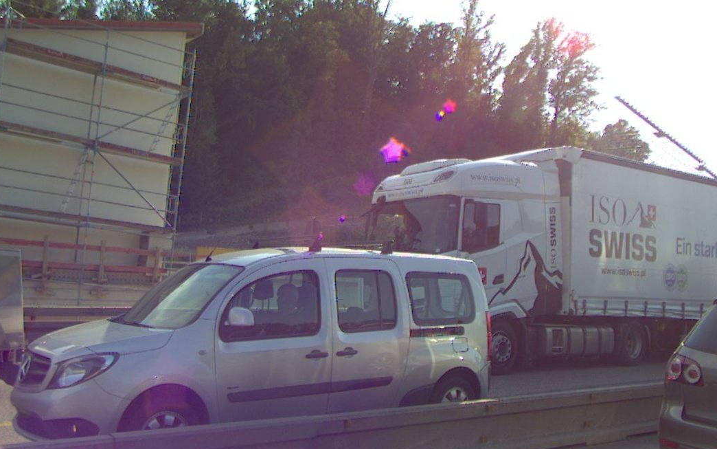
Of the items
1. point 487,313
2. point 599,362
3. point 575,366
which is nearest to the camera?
point 487,313

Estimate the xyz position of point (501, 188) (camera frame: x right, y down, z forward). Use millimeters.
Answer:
(2419, -564, 12205)

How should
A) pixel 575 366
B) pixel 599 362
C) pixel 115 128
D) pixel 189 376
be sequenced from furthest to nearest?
pixel 115 128, pixel 599 362, pixel 575 366, pixel 189 376

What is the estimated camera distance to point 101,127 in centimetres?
1877

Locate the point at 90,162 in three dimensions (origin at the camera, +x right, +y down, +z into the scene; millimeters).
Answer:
(-7556, -1708, 18549)

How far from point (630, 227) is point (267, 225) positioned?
58.5 m

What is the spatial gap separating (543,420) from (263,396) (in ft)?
9.21

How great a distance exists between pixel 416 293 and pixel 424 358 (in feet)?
1.95

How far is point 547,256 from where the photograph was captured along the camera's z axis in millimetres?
12919

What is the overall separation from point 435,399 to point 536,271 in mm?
7486

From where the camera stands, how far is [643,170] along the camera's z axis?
1502 cm

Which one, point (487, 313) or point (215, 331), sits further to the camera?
point (487, 313)

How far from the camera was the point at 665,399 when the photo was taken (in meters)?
5.00

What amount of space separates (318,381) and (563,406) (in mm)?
2613

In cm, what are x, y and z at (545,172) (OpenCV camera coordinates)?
(334, -86, 1293)

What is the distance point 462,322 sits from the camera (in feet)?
22.4

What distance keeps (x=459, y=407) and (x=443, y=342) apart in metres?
0.94

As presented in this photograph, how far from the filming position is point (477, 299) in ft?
24.0

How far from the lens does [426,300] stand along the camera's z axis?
6.71 m

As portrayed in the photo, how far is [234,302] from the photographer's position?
212 inches

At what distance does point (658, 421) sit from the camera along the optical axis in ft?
16.2

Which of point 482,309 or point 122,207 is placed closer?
point 482,309
